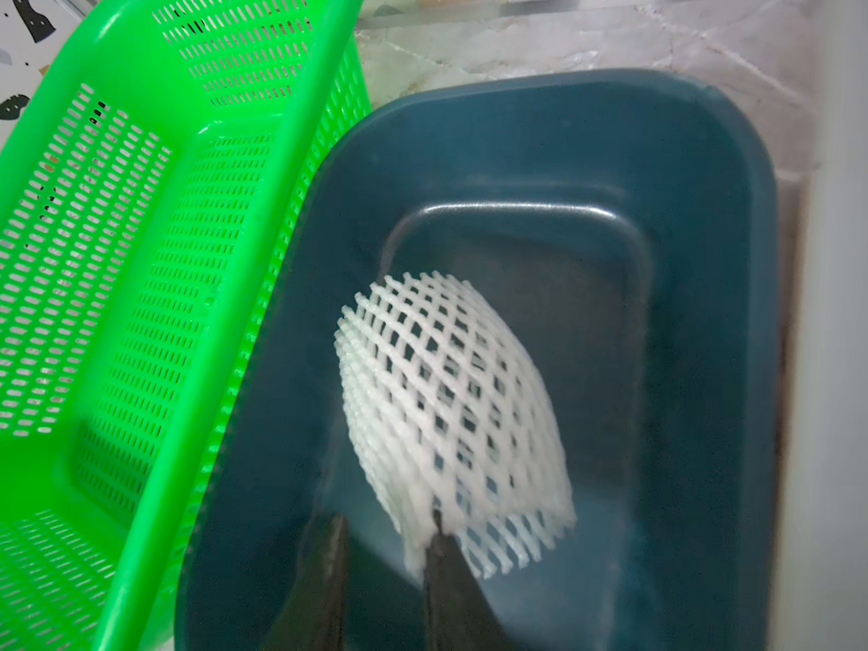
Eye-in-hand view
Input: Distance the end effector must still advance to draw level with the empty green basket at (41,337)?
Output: 17.1 centimetres.
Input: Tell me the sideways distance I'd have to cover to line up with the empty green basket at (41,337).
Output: Left 25.6 centimetres.
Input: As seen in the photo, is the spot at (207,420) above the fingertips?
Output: Yes.
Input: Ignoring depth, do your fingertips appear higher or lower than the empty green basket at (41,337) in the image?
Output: Lower.
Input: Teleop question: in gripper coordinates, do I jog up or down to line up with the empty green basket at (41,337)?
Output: Down.
